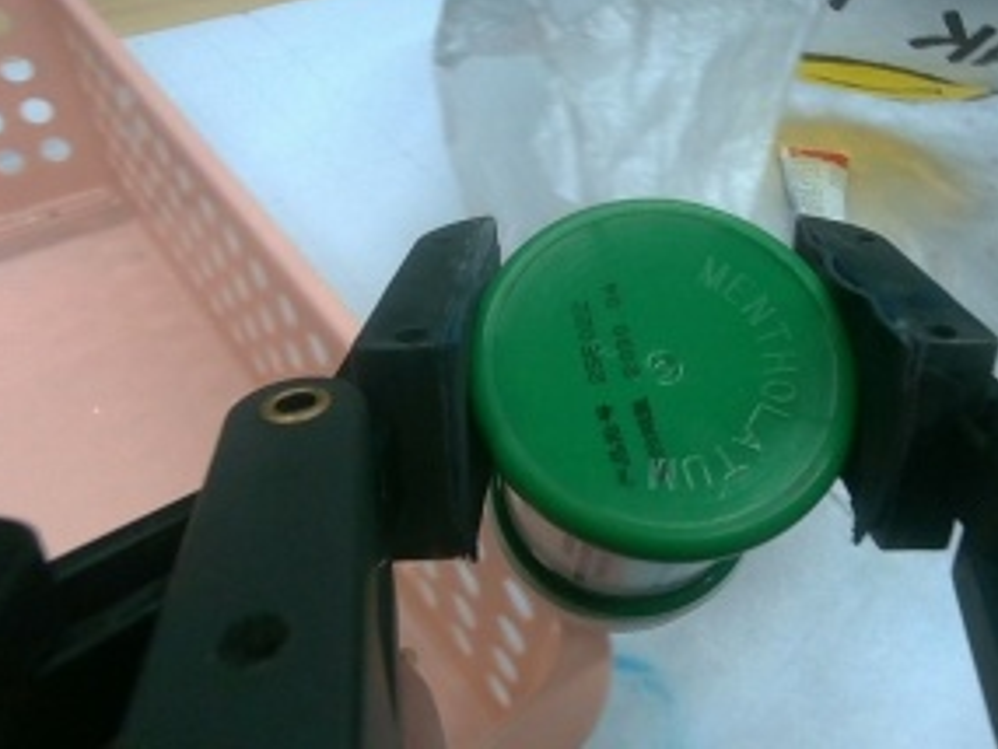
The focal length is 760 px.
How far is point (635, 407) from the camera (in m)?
0.085
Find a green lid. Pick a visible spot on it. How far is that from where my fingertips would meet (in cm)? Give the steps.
Where the fingertips would meet: at (640, 296), depth: about 10.8 cm
Green lid: at (663, 362), depth: about 8.8 cm
Forward = object depth - fingertip depth = 8.8 - 10.8 = -2.0 cm
Right of the fingertips: about 0.2 cm
Down from the fingertips: about 0.8 cm
Total distance = sqrt(forward^2 + right^2 + down^2) = sqrt((-2.0)^2 + 0.2^2 + 0.8^2) = 2.2 cm
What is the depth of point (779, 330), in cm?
9.0
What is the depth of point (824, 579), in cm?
22.7
